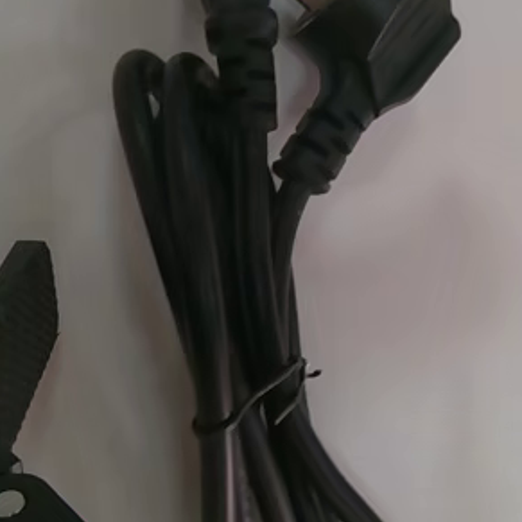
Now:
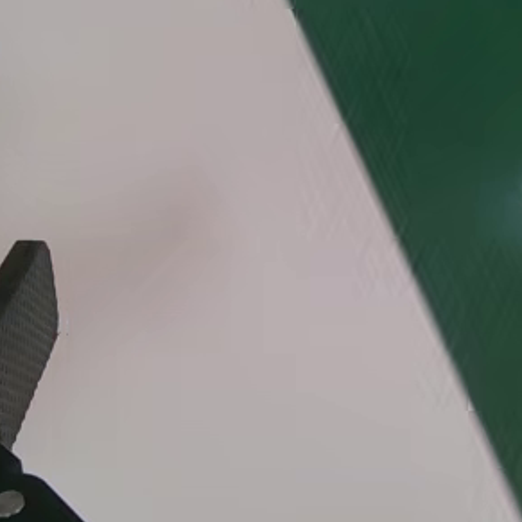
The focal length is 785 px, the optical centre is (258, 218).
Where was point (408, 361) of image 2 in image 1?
out of view
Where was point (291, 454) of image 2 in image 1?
out of view
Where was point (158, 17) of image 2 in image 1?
out of view
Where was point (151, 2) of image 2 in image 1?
out of view
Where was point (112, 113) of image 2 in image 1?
out of view
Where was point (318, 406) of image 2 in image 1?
out of view
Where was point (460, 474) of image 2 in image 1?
out of view
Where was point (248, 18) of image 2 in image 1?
out of view
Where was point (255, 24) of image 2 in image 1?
out of view
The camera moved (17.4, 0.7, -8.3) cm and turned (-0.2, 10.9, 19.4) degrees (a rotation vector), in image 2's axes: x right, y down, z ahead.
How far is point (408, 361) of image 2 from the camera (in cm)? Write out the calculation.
Same point in image 1: out of view, so can't triangulate
Depth: about 39.5 cm
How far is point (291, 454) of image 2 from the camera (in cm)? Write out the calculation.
Same point in image 1: out of view, so can't triangulate
Depth: about 35.1 cm
